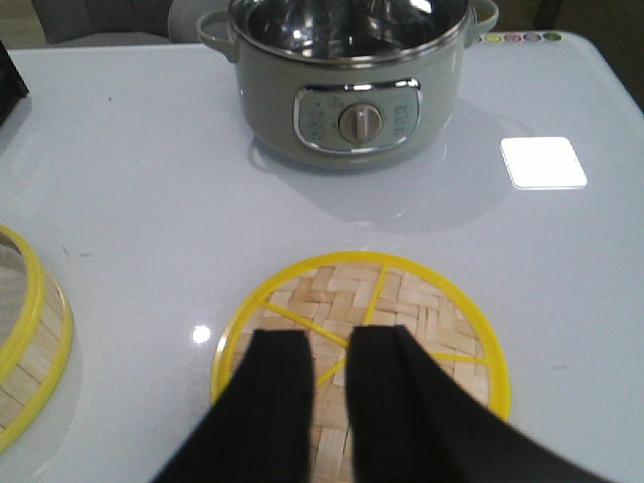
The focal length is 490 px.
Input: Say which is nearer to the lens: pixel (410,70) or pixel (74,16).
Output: pixel (410,70)
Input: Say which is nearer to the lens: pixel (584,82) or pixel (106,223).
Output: pixel (106,223)
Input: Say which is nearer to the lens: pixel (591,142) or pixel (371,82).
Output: pixel (371,82)
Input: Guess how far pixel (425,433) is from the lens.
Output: 0.079 m
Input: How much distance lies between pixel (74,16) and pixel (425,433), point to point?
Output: 1.498 m
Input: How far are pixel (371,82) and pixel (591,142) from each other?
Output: 0.290 m
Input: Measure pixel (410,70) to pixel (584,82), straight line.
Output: 0.327 m
